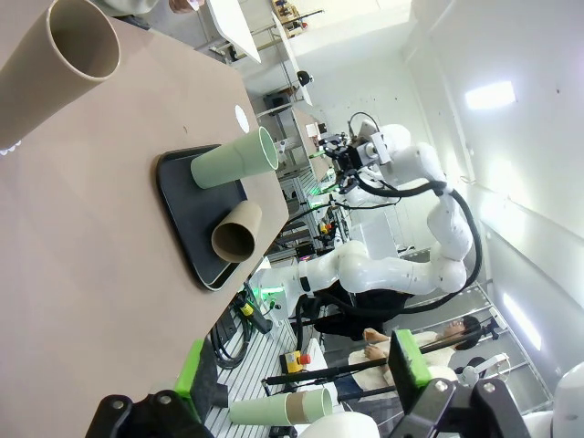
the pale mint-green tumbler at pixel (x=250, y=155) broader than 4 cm Yes.
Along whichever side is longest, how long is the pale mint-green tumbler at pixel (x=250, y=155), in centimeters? 17.3 cm.
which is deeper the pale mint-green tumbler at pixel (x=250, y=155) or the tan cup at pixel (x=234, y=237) The tan cup.
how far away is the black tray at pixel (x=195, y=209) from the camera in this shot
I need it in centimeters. 61.1 cm.
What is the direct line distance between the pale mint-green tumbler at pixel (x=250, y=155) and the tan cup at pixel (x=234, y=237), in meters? 0.191 m.
